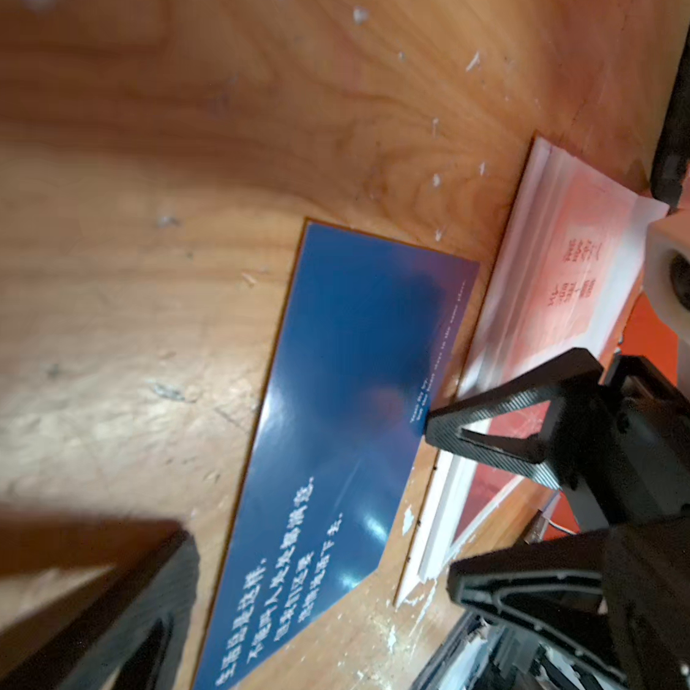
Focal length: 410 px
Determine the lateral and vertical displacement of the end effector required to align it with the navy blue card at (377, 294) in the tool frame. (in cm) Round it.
It's 1 cm left and 4 cm up.

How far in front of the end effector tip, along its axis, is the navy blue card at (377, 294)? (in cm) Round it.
5 cm more.

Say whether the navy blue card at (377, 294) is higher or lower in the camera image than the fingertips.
The navy blue card at (377, 294) is higher in the camera image.

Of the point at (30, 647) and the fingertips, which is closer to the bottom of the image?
The point at (30, 647) is closer to the bottom edge than the fingertips.

